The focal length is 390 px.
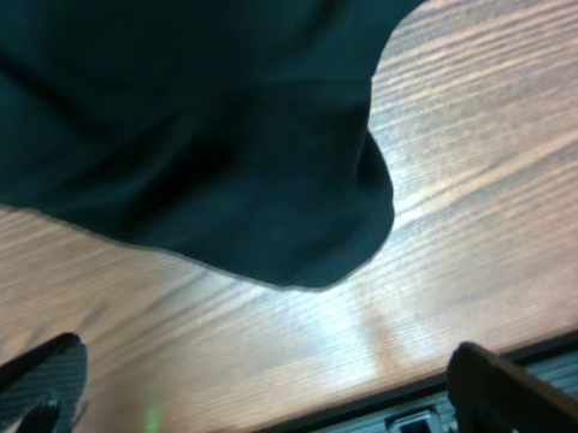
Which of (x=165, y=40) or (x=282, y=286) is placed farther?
(x=282, y=286)

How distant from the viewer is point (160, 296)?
0.248m

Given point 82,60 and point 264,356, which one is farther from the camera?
point 264,356

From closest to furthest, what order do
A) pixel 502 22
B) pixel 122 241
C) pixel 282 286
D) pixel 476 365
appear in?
pixel 476 365
pixel 502 22
pixel 122 241
pixel 282 286

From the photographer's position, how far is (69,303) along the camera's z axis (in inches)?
9.41

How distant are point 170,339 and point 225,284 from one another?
66 millimetres

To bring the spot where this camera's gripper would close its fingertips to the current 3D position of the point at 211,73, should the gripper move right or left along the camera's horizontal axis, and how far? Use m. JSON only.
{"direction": "left", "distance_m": 0.029}

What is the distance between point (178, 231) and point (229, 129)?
0.216ft

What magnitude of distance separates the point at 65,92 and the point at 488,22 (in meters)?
0.194

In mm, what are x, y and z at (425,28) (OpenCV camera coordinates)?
(61, -85, 179)

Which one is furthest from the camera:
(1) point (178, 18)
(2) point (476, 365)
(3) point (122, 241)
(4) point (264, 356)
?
(4) point (264, 356)

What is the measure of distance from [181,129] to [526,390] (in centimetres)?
16.6

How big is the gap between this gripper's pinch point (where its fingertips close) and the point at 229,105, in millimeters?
126

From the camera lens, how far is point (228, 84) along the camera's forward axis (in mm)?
178

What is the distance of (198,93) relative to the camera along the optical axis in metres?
0.178

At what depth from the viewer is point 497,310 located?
12.29 inches

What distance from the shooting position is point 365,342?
31.0 centimetres

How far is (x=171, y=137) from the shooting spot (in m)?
0.187

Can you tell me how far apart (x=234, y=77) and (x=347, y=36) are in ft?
0.174

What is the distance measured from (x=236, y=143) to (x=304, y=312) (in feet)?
0.454

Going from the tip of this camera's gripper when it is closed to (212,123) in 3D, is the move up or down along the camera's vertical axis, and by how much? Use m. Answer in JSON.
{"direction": "up", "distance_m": 0.079}

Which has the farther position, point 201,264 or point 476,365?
point 201,264

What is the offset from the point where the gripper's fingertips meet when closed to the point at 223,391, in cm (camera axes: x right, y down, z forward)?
(-4.9, 11.1, 22.4)

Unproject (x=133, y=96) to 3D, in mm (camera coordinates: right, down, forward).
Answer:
(-71, -55, 175)

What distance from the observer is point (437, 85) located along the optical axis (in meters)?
0.196

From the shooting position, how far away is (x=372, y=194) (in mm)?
224

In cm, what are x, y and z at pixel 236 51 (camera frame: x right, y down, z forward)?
(-2.3, -7.2, 16.9)
